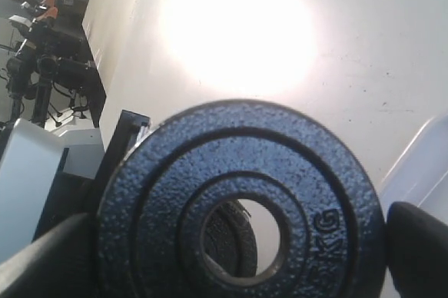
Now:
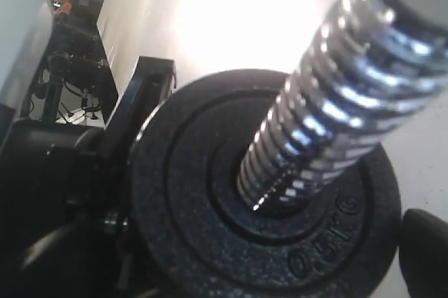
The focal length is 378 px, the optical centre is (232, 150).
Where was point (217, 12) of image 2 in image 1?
[189, 34]
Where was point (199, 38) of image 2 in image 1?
[174, 56]
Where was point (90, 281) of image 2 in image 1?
on the gripper
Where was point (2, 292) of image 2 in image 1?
on the gripper
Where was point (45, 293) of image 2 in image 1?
on the gripper
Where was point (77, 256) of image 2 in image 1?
on the gripper
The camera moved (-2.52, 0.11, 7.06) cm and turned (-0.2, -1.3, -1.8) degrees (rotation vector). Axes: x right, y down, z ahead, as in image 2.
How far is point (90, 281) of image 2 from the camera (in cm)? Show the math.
In image 1: it moves with the camera, so can't triangulate
Estimated depth ≈ 9.0 cm
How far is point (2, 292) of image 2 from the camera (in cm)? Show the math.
In image 1: it moves with the camera, so can't triangulate
Estimated depth ≈ 7.0 cm
